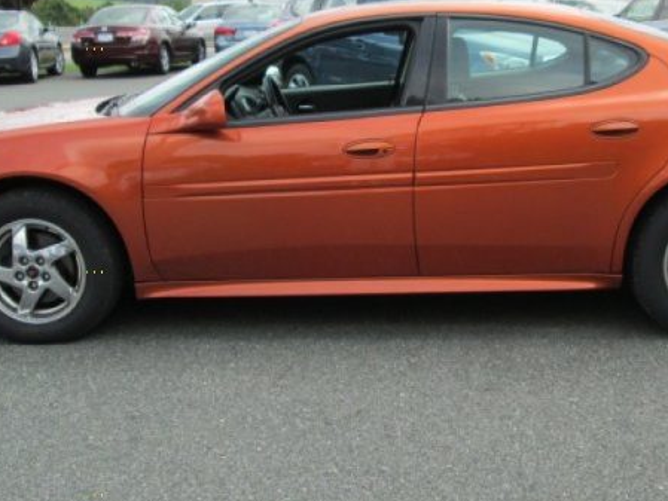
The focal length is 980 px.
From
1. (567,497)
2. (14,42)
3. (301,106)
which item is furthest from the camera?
(14,42)

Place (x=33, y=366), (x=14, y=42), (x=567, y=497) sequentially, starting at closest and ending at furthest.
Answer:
(x=567, y=497), (x=33, y=366), (x=14, y=42)

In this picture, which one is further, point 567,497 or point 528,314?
point 528,314

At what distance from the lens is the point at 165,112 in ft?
14.4

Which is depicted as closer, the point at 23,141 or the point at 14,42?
the point at 23,141

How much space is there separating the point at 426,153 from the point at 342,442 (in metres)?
1.38

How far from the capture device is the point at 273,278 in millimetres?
4408

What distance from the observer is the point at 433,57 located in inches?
172

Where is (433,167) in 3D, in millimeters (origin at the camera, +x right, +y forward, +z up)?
(431, 4216, 360)

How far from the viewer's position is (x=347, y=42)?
15.7ft

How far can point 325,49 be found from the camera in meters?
4.97

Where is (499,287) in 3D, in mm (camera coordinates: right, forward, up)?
(736, 4359, -165)

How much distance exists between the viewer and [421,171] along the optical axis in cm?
422

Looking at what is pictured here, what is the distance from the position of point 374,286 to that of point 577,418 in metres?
1.18

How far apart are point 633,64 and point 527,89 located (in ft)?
1.62

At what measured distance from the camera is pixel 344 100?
5097 millimetres

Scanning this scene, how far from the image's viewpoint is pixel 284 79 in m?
5.18

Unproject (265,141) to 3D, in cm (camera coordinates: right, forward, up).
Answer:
(-30, 429, 47)

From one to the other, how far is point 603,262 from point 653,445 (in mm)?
1168

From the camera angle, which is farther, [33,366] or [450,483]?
[33,366]

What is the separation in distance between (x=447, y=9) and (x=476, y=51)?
25 centimetres

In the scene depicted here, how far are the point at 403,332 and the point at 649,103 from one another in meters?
1.50

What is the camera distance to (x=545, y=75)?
434 centimetres
